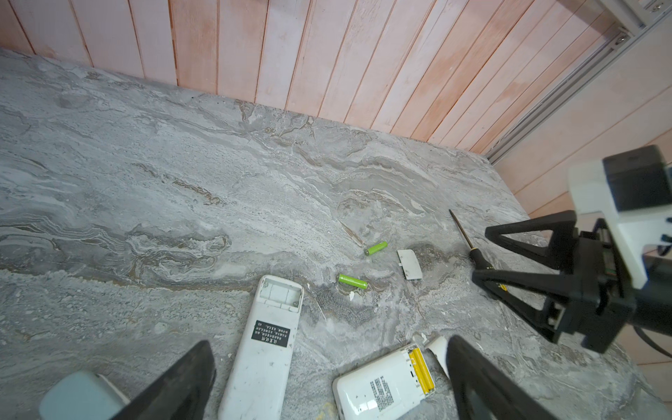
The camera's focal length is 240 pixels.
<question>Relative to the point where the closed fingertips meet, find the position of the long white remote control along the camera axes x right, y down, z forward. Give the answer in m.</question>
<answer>(-0.062, 0.073, 0.142)</answer>
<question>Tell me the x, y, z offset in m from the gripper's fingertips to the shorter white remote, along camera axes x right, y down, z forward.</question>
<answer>(0.059, 0.126, 0.164)</answer>
